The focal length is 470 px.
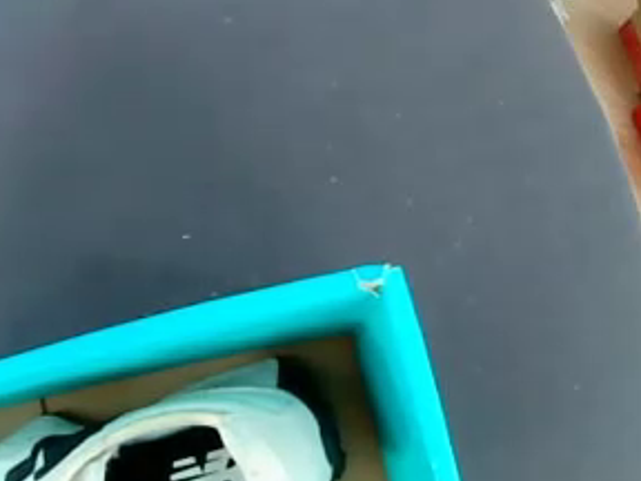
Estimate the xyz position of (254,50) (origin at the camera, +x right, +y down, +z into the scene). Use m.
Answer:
(-0.049, -0.142, 0.326)

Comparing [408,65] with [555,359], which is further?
[408,65]

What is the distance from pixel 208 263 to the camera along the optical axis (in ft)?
0.945

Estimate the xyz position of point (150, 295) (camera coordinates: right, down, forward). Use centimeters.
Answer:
(-10.8, 3.1, 28.3)

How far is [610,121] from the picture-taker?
1163 millimetres

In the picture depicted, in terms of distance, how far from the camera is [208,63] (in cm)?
32.3

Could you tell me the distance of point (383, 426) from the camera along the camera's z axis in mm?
233

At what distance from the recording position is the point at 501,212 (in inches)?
11.80

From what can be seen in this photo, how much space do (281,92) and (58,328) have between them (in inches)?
8.58

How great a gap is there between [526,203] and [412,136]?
9.0cm

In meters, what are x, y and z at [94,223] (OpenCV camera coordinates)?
(-0.152, -0.017, 0.294)

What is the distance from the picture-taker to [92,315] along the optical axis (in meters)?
0.280

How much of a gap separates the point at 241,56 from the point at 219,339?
0.747 feet

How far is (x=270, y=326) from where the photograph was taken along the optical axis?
17.4 cm

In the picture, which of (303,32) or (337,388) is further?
(303,32)

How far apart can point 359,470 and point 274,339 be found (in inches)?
3.90

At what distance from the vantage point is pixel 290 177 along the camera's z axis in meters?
0.302

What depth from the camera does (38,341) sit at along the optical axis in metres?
0.275

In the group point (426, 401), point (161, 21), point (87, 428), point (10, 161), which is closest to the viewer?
point (426, 401)

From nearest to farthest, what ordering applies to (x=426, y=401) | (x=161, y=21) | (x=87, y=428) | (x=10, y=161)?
(x=426, y=401) → (x=87, y=428) → (x=10, y=161) → (x=161, y=21)

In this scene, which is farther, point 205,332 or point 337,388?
point 337,388

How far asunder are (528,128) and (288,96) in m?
0.172

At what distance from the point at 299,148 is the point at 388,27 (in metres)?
0.124
